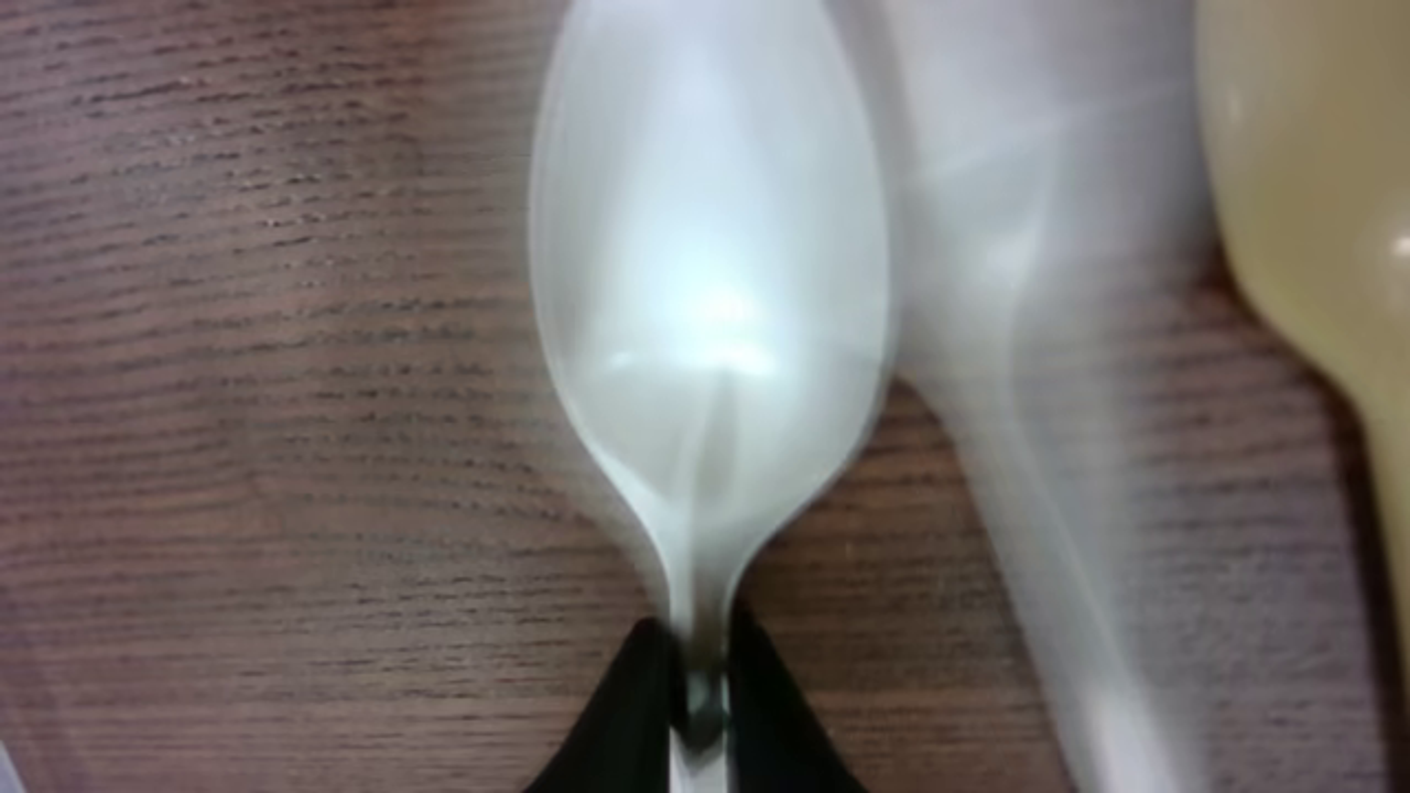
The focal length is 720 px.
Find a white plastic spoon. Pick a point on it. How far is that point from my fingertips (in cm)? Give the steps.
Where the fingertips would meet: pixel (696, 656), depth ≈ 9.5 cm
White plastic spoon: pixel (712, 267), depth ≈ 8.2 cm
Ahead = object depth − fingertip depth = 8.2 − 9.5 = -1.3 cm
Right of the fingertips ≈ 0.2 cm
Down from the fingertips ≈ -4.9 cm
Distance = √(ahead² + right² + down²) = √((-1.3)² + 0.2² + (-4.9)²) = 5.1 cm
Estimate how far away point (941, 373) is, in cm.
8.4
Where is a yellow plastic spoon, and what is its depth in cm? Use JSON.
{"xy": [1305, 58], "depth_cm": 7.2}
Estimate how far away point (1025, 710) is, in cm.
9.7
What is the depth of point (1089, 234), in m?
0.079
